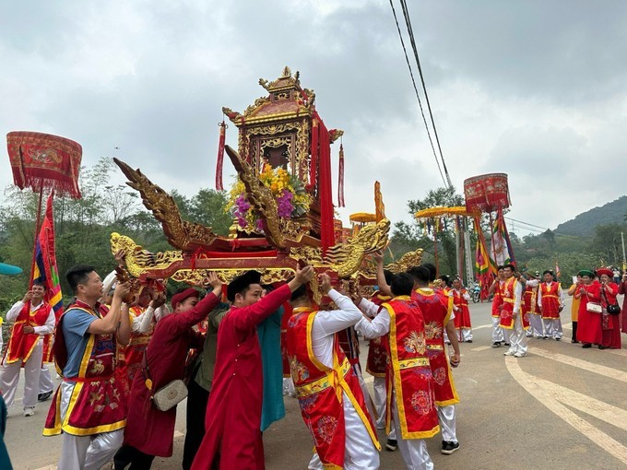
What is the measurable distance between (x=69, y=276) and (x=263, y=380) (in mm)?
1598

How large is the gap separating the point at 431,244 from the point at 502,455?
31.3m

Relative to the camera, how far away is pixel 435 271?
4.41 metres

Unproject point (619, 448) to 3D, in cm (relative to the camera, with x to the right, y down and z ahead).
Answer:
(275, 192, 371)

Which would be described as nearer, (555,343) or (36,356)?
(36,356)

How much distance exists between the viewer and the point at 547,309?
10289mm

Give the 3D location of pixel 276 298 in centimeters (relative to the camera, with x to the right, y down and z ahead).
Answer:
(-24, 40, 265)

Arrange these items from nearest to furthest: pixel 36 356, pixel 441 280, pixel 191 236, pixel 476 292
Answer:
pixel 191 236, pixel 36 356, pixel 441 280, pixel 476 292

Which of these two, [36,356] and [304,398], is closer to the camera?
[304,398]

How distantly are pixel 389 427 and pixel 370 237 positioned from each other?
1.63m

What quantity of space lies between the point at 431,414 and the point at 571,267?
45.7 metres

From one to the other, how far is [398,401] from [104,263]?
1933 cm

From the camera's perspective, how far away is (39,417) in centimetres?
549

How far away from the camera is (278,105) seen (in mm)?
5176

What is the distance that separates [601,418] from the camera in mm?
4523

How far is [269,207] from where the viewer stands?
3.24 m

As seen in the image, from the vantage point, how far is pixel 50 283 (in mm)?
6422

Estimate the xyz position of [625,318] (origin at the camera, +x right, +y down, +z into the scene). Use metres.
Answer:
(7.03, 1.88, 9.30)

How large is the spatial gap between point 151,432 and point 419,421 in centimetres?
207

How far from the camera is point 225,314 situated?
3.16 m

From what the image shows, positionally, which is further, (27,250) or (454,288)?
(27,250)

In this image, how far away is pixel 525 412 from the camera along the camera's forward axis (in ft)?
15.6

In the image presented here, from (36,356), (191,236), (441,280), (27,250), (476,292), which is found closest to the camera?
(191,236)
